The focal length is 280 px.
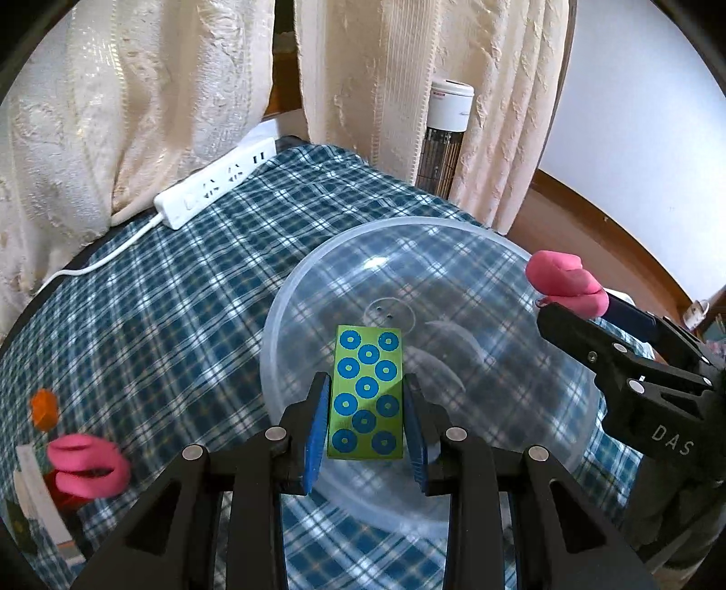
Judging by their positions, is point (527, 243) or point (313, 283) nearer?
point (313, 283)

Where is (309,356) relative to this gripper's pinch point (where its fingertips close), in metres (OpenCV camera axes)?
(-0.036, -0.001, 0.052)

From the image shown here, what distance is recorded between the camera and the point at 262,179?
325 millimetres

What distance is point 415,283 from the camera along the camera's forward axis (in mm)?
224

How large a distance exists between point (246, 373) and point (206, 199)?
23.9cm

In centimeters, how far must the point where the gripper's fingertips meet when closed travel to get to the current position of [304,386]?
5.7

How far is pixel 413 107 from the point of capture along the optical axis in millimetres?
362

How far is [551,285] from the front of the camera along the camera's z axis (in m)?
0.121

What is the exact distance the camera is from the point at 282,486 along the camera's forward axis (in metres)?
0.063

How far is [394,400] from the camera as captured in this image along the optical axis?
109 mm

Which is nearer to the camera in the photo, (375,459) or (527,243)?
(375,459)

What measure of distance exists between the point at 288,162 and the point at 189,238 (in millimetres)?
181

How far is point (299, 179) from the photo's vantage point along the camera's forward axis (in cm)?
32.5

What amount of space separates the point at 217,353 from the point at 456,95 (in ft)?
1.761

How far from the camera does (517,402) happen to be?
0.538 ft

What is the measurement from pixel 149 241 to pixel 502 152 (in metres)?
1.151

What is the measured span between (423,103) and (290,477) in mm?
487

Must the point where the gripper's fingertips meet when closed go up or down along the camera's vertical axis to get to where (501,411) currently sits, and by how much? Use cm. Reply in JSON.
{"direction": "down", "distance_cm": 3.5}

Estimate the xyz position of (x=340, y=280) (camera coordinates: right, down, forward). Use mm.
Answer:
(-18, -21, 221)

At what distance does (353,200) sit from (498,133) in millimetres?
872

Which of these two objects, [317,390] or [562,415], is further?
[562,415]

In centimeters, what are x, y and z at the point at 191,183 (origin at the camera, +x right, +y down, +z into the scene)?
(-20.1, -14.5, 25.8)

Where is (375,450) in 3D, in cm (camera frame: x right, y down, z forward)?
(0.4, 5.6, 9.9)

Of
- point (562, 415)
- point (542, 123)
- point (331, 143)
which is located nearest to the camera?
point (562, 415)

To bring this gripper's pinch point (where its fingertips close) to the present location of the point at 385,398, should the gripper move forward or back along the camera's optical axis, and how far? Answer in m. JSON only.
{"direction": "back", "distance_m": 0.022}

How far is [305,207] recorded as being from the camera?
284 mm

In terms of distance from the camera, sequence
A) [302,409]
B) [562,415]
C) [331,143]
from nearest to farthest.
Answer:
[302,409] → [562,415] → [331,143]
